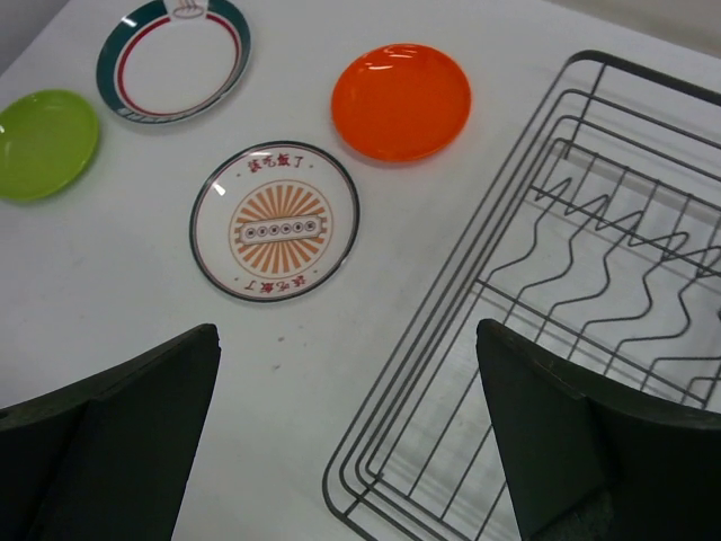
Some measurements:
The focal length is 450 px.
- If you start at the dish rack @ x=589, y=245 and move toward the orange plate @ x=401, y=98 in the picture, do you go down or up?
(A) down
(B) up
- B
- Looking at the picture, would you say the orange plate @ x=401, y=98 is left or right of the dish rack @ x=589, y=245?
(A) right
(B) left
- B
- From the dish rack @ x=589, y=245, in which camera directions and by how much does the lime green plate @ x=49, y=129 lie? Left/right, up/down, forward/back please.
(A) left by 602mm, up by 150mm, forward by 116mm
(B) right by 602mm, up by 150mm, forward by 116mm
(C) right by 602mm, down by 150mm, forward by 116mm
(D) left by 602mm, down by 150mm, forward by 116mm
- A
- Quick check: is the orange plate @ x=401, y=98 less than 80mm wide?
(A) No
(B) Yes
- A
